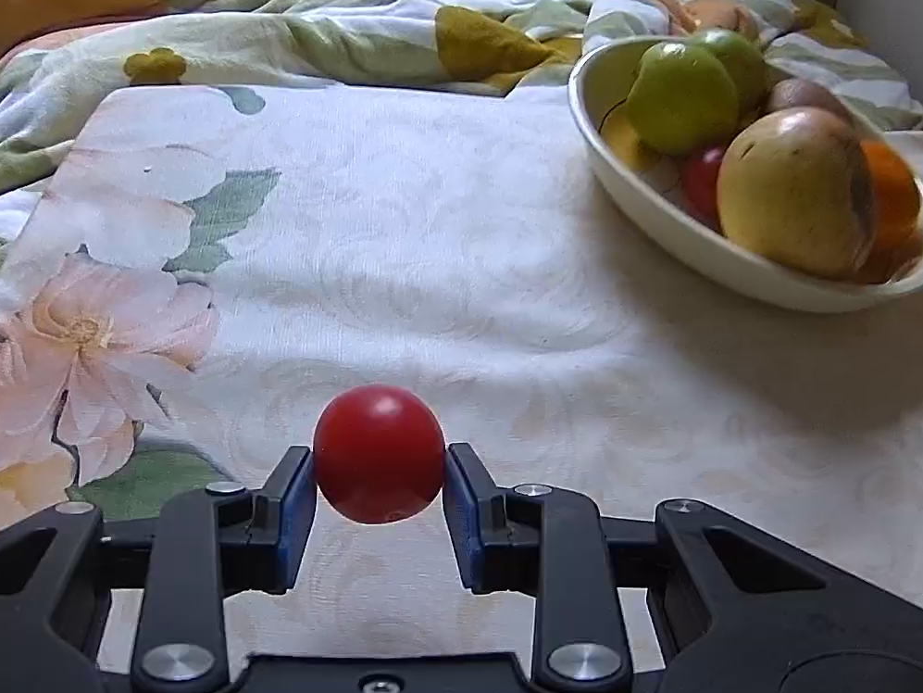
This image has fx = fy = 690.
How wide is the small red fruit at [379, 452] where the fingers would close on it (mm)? 27 mm
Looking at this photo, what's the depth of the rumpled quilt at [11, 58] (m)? 0.665 m
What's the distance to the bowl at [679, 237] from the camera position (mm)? 233 mm
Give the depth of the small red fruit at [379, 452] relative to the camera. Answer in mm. 134 mm
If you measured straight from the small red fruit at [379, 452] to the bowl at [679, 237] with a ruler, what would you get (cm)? 15.5 cm
